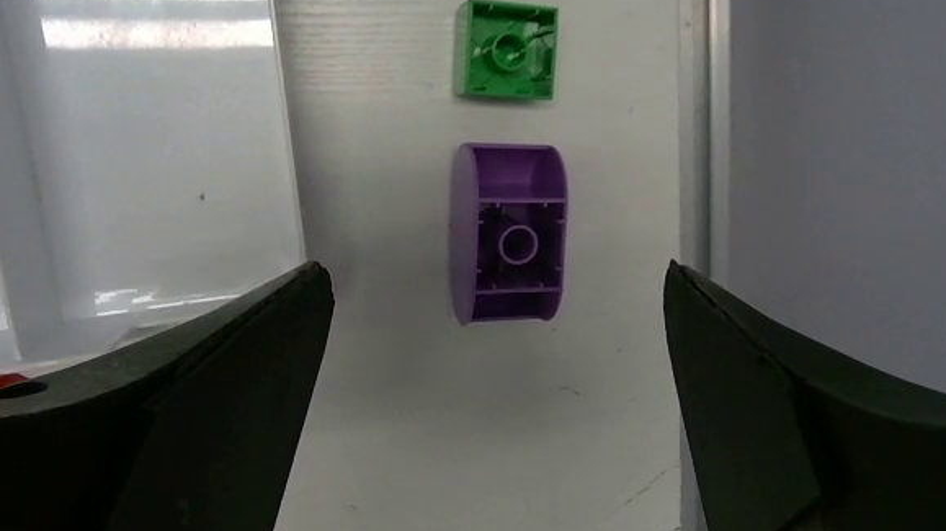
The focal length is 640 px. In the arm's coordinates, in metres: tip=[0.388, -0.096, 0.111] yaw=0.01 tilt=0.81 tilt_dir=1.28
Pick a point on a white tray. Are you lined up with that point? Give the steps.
White tray: pixel (151, 193)
Where the gripper would land, going straight down: (430, 219)
Error right in the picture ≈ -0.094 m
Error up in the picture ≈ 0.012 m
Picture right, in the arm's axes = (cos(yaw), sin(yaw)) = (cos(0.01), sin(0.01)) = (1.000, 0.010)
Picture up, in the arm's axes = (-sin(yaw), cos(yaw)) = (-0.010, 1.000)
Move = error right × picture right + error up × picture up = -0.094 × (1.000, 0.010) + 0.012 × (-0.010, 1.000) = (-0.094, 0.011) m
Target = tip + move = (0.388, -0.096) + (-0.094, 0.011) = (0.294, -0.085) m
Distance to move = √((-0.094)² + 0.011²) = 0.095 m
Lined up (within 0.02 m)? 0.095 ≥ 0.02, so no
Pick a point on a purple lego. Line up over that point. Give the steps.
Purple lego: pixel (510, 188)
Where the gripper would land, going straight down: (430, 219)
Error right in the picture ≈ 0.023 m
Error up in the picture ≈ 0.014 m
Picture right, in the arm's axes = (cos(yaw), sin(yaw)) = (cos(0.01), sin(0.01)) = (1.000, 0.010)
Picture up, in the arm's axes = (-sin(yaw), cos(yaw)) = (-0.010, 1.000)
Move = error right × picture right + error up × picture up = 0.023 × (1.000, 0.010) + 0.014 × (-0.010, 1.000) = (0.023, 0.014) m
Target = tip + move = (0.388, -0.096) + (0.023, 0.014) = (0.411, -0.082) m
Distance to move = √(0.023² + 0.014²) = 0.027 m
Lined up already (within 0.02 m)? 0.027 ≥ 0.02, so no
